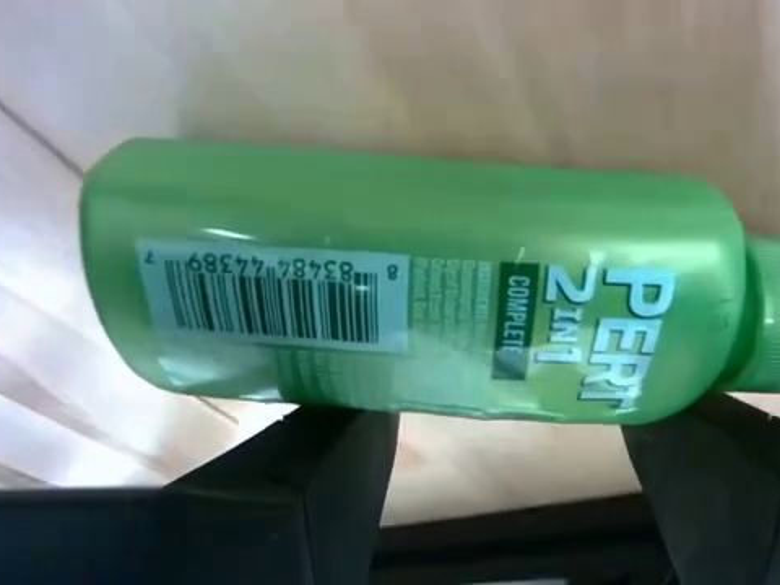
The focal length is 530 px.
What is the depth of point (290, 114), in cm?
7.4
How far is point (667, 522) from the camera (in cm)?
8.7
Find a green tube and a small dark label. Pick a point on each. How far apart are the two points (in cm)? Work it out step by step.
Green tube: at (366, 281), depth ≈ 6.1 cm
Small dark label: at (517, 275), depth ≈ 6.0 cm
Offset across the image ≈ 1.7 cm
Depth offset = 6.1 - 6.0 = 0.1 cm
Total distance = √(offset across the image² + depth offset²) = √(1.7² + 0.1²) = 1.7 cm
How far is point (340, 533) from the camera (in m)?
0.07
